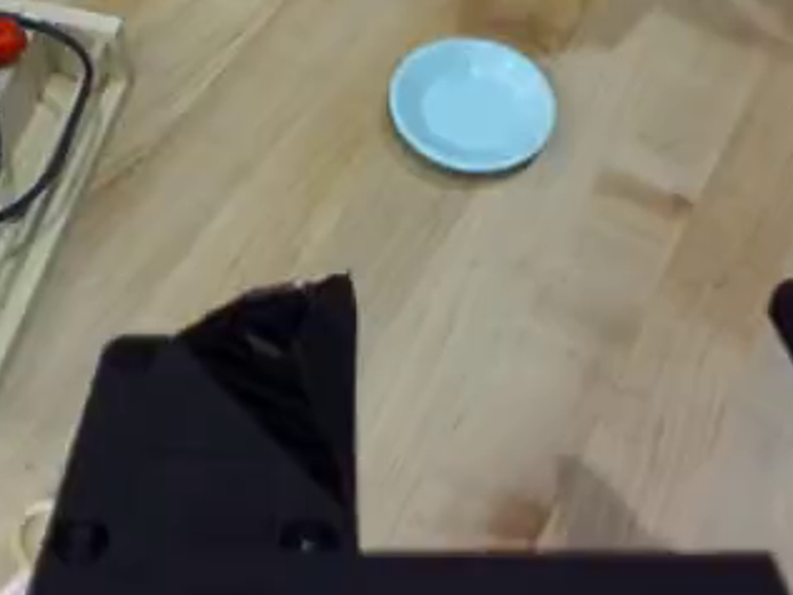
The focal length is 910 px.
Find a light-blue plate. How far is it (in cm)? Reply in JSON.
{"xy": [470, 89], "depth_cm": 44.8}
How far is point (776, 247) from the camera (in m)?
0.416
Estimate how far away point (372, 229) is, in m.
0.407
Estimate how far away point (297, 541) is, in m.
0.107
